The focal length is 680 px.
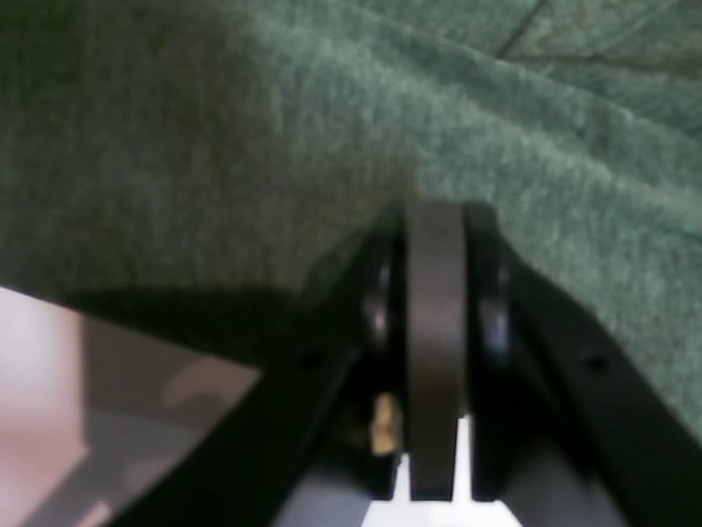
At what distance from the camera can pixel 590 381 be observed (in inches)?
2.89

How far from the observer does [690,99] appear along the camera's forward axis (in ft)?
0.41

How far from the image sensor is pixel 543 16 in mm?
141

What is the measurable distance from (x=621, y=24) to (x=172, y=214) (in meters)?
0.10

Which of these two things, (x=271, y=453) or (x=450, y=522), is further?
(x=450, y=522)

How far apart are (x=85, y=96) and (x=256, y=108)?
0.098 feet

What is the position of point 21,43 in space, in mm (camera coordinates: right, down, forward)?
(-57, -38, 132)

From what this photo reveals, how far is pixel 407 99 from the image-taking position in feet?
0.43

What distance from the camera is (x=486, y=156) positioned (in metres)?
0.13

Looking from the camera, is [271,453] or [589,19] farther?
[589,19]

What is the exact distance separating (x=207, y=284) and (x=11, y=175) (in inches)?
1.53

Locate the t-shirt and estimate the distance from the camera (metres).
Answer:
(521,49), 0.141 metres

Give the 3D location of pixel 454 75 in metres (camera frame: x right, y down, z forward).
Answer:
(0.021, -0.036, 0.135)

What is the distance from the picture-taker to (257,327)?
0.14 metres

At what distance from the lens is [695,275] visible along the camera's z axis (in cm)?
13.3

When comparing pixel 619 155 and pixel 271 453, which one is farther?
pixel 619 155

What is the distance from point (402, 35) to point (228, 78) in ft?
0.11

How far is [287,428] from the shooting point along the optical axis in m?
0.07
